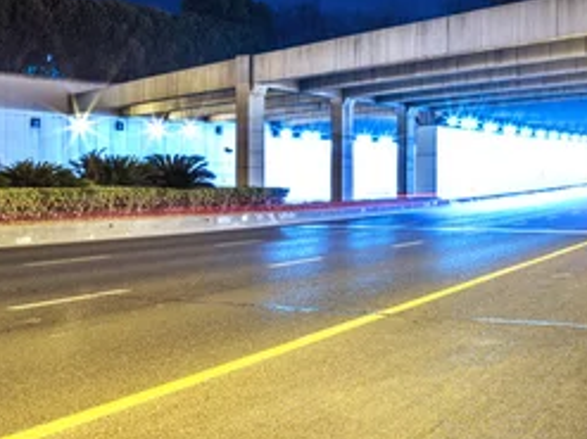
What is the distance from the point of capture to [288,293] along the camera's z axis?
1207 centimetres

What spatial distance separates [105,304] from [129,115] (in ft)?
125

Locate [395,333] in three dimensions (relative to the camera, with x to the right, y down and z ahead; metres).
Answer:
(1.07, 1.18, 8.95)

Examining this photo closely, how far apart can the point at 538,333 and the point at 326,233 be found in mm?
16572

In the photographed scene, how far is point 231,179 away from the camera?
176ft

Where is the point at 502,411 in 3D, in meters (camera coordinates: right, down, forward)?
(1.47, 1.34, 6.04)

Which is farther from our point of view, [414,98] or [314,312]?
[414,98]

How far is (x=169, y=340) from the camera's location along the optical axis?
8522 millimetres

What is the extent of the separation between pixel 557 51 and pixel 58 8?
49741mm

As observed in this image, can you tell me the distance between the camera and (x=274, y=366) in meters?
7.34

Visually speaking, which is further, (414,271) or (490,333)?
(414,271)

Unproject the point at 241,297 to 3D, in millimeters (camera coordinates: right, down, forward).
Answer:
(-715, 1057, 11607)

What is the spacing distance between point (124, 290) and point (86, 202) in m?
15.3

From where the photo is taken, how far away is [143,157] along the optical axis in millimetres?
48459

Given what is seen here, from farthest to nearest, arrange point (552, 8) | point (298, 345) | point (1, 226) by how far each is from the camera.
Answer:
point (552, 8)
point (1, 226)
point (298, 345)

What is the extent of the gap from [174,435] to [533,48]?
2880 centimetres

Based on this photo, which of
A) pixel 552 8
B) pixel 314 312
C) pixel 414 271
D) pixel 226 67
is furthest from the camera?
pixel 226 67

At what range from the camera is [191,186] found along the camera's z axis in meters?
34.3

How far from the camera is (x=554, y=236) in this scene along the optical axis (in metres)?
23.9

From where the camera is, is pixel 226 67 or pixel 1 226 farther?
pixel 226 67

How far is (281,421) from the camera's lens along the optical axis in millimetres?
5729

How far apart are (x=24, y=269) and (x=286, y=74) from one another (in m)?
23.9

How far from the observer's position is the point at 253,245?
21.4m
